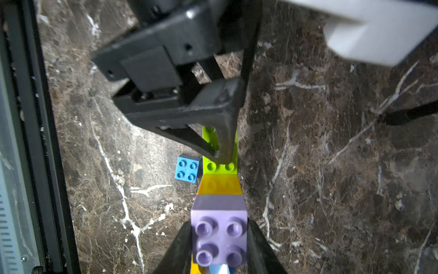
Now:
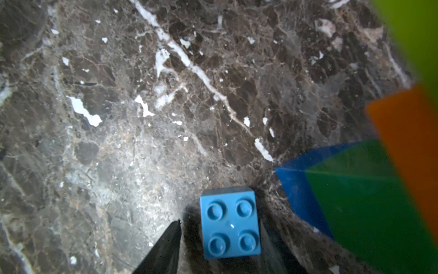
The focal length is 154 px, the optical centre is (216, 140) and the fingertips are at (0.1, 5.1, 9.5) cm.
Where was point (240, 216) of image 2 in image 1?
[190, 168]
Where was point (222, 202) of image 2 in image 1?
[185, 161]
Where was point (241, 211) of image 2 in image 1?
[191, 167]
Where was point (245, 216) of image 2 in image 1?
[192, 169]
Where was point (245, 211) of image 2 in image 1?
[192, 167]
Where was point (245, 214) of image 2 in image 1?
[192, 168]
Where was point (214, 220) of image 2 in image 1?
[181, 167]
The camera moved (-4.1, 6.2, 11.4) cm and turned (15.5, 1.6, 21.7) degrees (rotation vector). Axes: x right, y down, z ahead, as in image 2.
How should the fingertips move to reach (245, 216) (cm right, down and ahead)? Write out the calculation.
Match in image 1: (192, 169)
Lens distortion: small, but non-square pixels can throw off triangulation
Depth ≈ 8.3 cm
Right of the camera ≈ 1.6 cm
Down from the camera ≈ 3.8 cm
Offset = (right, down, depth) - fingertips = (1.6, 3.8, 8.3) - (0.1, 5.1, 9.5) = (1.5, -1.3, -1.2) cm
Is that point where the fingertips would close? maybe
